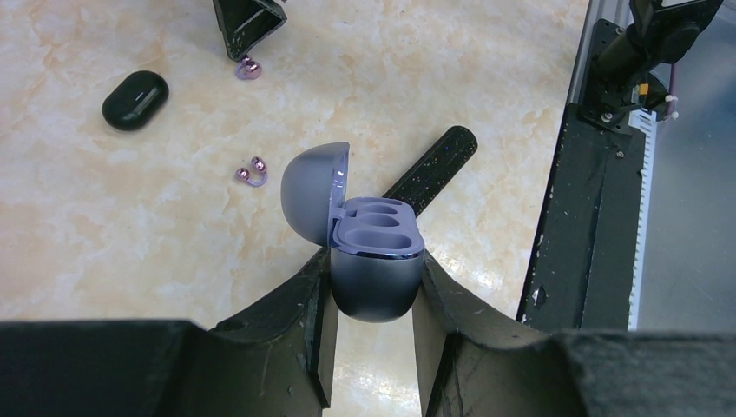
Estimate the distance from the camera to the spot at pixel (x=420, y=310). Give it in inches. Tell me briefly.
The spot at pixel (x=420, y=310) sits about 4.7 inches away.
Is the gap between the camera and the spot at pixel (x=317, y=159) smaller than 2 inches?
Nope.
i need the depth for the spot at pixel (x=525, y=113)
Give it in inches. Tell me briefly.
18.7 inches or so.
i need the depth for the spot at pixel (x=166, y=287)
Give it in inches. Tell me briefly.
Somewhere near 12.6 inches.
